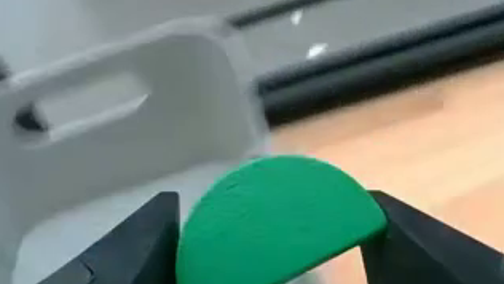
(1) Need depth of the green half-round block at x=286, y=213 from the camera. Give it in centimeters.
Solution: 9 cm.
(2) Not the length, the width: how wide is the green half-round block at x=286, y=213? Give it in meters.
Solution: 0.02 m.
